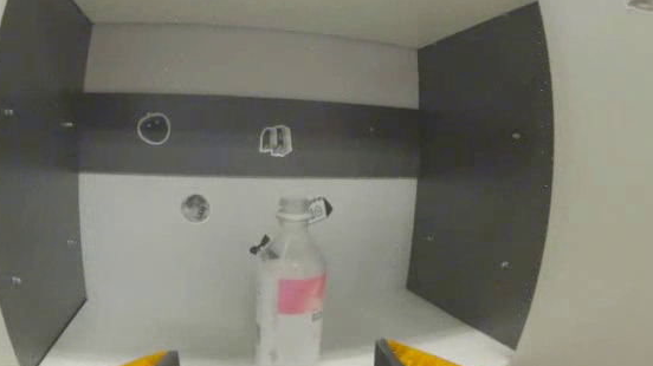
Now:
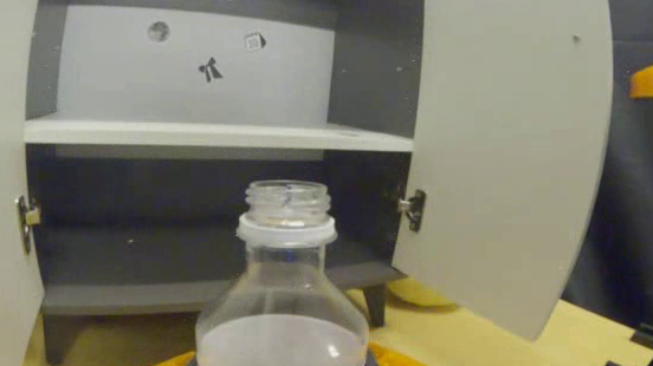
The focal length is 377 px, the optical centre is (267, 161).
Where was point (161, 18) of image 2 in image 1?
[196, 189]
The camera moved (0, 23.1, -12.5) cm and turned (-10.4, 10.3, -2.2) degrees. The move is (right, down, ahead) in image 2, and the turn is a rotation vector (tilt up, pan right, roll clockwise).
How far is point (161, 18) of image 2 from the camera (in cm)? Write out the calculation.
Same point in image 1: (196, 189)
Lens distortion: too large to triangulate
Depth ≈ 59.5 cm
